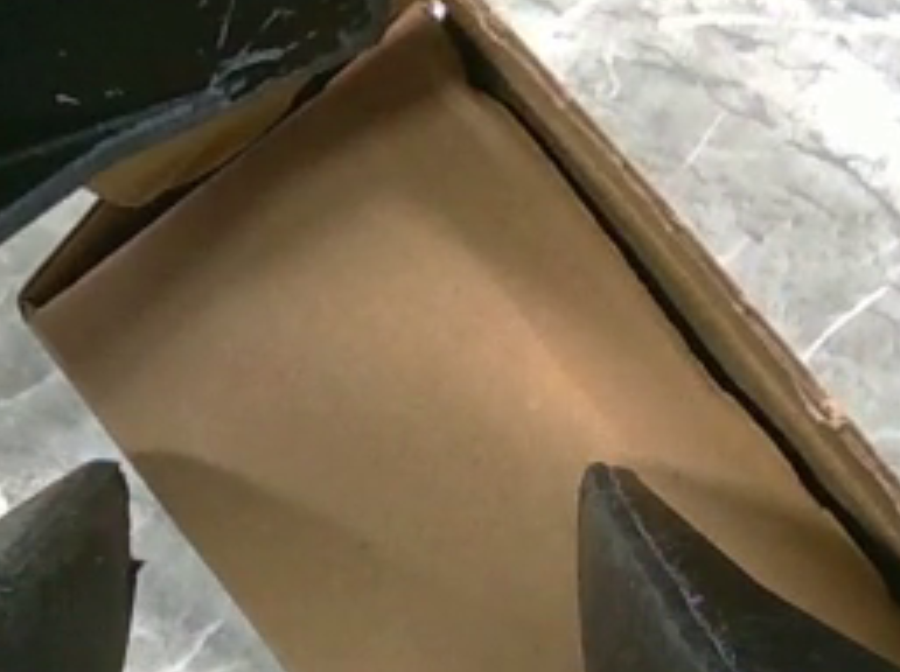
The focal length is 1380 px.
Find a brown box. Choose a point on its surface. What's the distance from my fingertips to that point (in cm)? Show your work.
Where the fingertips would meet: pixel (347, 503), depth ≈ 14.9 cm
Brown box: pixel (358, 320), depth ≈ 14.9 cm
Forward = object depth - fingertip depth = 14.9 - 14.9 = 0.0 cm
Right of the fingertips ≈ 0.1 cm
Down from the fingertips ≈ -2.0 cm
Total distance = sqrt(forward^2 + right^2 + down^2) = sqrt(0.0^2 + 0.1^2 + (-2.0)^2) = 2.0 cm
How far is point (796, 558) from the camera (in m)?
0.151
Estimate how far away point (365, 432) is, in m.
0.151
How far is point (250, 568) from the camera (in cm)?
15.4
